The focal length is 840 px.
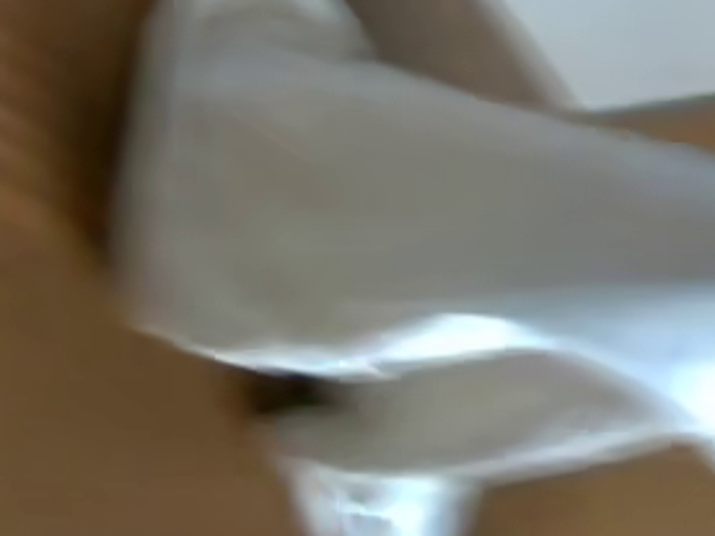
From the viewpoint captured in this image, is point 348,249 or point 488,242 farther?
point 348,249

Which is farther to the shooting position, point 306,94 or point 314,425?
point 314,425

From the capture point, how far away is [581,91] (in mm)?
996

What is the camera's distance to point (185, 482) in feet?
1.24

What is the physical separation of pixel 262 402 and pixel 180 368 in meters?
0.07

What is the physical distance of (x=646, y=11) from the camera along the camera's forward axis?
83.0cm

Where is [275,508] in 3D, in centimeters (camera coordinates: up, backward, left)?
(-12.7, -43.6, 4.3)

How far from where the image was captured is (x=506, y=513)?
2.400ft

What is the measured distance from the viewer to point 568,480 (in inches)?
35.63

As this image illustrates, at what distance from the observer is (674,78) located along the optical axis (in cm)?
96.3

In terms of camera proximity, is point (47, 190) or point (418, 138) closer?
point (418, 138)

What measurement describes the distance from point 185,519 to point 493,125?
224 mm

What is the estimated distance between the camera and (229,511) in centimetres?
40.4

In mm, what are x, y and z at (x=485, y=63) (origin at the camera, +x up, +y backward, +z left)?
(180, -762, -113)

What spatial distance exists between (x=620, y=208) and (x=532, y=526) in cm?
62.4

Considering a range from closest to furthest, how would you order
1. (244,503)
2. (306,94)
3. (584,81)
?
(306,94) < (244,503) < (584,81)

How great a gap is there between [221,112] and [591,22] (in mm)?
622

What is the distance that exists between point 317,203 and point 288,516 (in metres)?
0.22

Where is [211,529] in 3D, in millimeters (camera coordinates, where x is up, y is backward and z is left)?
(-124, -391, 70)

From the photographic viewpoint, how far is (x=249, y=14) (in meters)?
0.38

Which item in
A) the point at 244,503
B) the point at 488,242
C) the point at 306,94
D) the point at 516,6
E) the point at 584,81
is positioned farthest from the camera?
the point at 584,81

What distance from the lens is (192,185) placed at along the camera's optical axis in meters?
0.32

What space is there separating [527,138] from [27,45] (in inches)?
7.56
